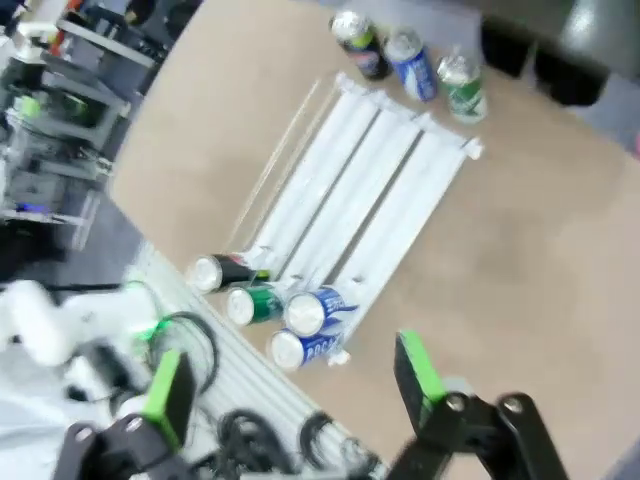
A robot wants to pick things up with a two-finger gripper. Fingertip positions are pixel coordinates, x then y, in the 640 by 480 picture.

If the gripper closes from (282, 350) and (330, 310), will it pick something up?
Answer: No

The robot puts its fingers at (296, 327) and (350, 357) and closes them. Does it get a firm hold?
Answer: No

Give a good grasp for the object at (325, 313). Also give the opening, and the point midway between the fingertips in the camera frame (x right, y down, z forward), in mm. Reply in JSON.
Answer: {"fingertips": [[279, 321], [323, 362]], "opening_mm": 79, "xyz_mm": [-24, 117, 448]}

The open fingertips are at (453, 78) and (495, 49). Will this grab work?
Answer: No

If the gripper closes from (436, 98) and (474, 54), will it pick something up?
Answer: Yes

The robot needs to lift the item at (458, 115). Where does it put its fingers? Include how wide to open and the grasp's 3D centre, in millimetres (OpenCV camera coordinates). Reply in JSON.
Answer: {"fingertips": [[434, 83], [489, 77]], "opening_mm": 69, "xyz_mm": [169, -201, 382]}

